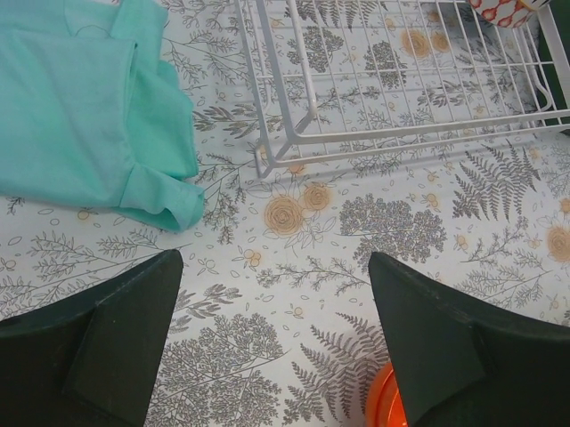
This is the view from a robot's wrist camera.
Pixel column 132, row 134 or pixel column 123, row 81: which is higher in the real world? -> Pixel column 123, row 81.
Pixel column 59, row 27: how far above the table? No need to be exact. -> 20 mm.
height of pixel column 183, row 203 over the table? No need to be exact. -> 48 mm.
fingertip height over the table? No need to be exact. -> 181 mm.
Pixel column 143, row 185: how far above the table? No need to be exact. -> 39 mm.
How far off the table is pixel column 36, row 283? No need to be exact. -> 0 mm.
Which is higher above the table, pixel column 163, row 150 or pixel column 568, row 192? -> Pixel column 163, row 150.
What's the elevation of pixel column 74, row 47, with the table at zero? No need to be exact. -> 46 mm.
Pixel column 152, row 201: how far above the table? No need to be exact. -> 37 mm.
